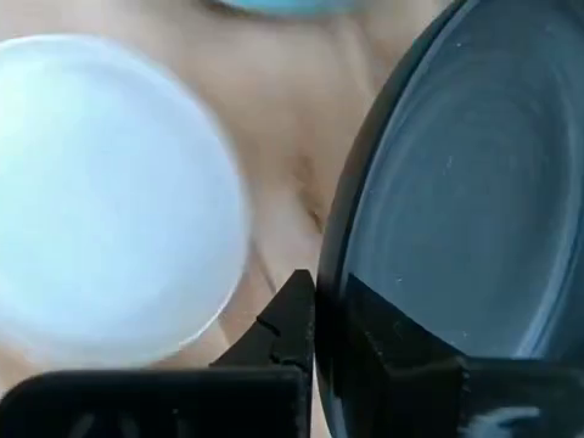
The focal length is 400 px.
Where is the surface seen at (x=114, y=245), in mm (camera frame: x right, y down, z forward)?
(-108, 16, 237)

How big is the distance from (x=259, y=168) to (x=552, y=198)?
14.4 centimetres

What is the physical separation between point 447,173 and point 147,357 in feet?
0.723

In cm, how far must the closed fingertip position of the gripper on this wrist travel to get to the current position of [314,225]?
12.9

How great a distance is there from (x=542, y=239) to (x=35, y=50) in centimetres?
26.6

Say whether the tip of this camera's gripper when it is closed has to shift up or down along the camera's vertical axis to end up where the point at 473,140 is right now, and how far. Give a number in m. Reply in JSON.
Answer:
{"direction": "up", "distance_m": 0.045}

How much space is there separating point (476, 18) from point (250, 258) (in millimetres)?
171

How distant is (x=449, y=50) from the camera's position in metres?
0.113

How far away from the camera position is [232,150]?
8.86 inches

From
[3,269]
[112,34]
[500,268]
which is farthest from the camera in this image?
[3,269]

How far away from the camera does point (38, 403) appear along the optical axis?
3.5 cm

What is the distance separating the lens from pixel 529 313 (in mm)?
167

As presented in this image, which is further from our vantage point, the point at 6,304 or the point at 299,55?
the point at 6,304

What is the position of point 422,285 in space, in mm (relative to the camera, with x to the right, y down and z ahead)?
(44, 22, 133)

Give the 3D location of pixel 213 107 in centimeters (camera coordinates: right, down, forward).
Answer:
(-4.4, -6.2, 21.9)

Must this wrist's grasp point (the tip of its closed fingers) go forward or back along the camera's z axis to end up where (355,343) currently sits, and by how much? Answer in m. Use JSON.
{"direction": "back", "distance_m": 0.036}

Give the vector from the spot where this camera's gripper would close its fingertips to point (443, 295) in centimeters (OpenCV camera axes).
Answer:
(4.5, 0.8, 3.0)

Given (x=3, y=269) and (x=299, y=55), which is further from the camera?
(x=3, y=269)

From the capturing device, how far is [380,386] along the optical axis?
6.1 cm

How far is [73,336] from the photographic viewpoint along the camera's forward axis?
25.2cm

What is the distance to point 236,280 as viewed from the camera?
24.4 centimetres

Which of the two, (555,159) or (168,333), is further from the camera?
(168,333)

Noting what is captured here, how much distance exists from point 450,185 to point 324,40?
121 millimetres

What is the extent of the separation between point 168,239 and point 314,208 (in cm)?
9.0

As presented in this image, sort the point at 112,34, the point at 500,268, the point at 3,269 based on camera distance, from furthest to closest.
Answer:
the point at 3,269
the point at 112,34
the point at 500,268

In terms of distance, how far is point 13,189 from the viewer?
228 millimetres

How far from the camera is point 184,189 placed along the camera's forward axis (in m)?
0.229
